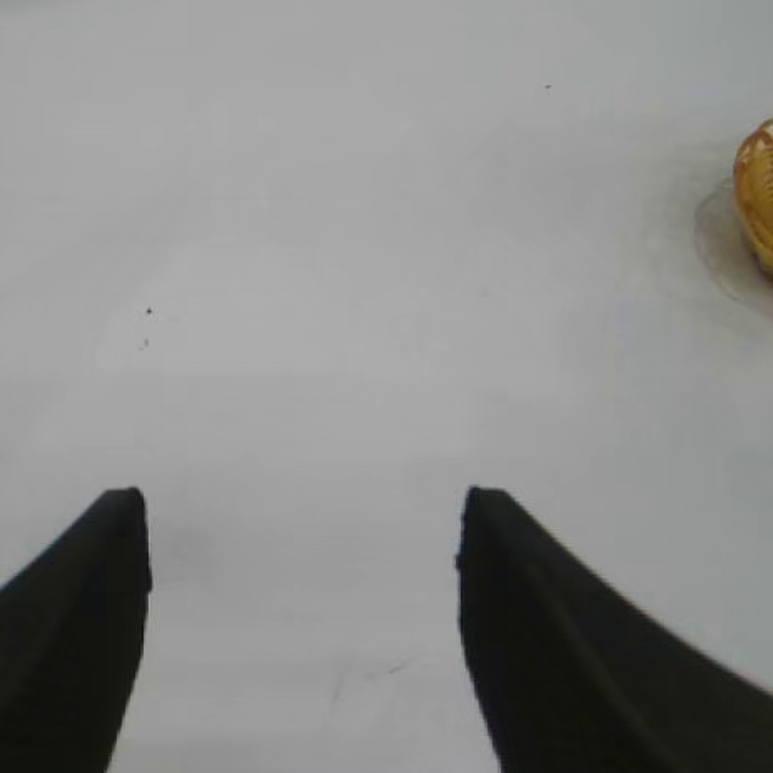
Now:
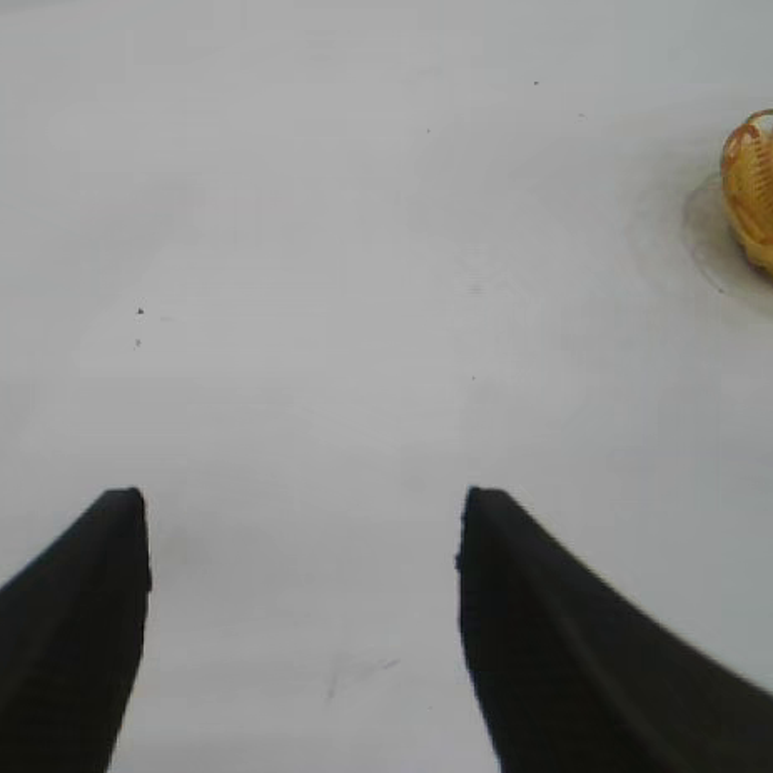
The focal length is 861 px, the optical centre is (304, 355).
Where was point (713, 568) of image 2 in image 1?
[721, 579]
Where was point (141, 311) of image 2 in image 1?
[149, 311]
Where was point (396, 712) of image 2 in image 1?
[398, 718]
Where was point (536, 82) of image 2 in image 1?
[549, 86]
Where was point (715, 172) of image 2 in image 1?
[728, 179]
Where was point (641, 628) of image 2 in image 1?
on the gripper
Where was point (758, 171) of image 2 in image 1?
[772, 178]
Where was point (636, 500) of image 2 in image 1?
[644, 508]
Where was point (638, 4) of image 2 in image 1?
[653, 8]
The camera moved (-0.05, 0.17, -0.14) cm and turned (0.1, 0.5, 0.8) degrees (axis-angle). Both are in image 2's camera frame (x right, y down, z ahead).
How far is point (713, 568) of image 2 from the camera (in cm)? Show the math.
Match in image 1: (721, 579)
Lens distortion: small
Corrected for the turn = (721, 579) rotated by (-0.1, -0.5, -0.8) degrees = (715, 574)
Parallax in y = 574 - 568 = 6 px, too small to triangulate
Estimated depth ≈ 35.0 cm
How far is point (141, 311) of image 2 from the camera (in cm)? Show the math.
Match in image 1: (149, 311)
Lens distortion: small
Corrected for the turn = (149, 311) rotated by (-0.1, -0.5, -0.8) degrees = (141, 315)
Parallax in y = 315 - 311 = 4 px, too small to triangulate
Estimated depth ≈ 43.1 cm
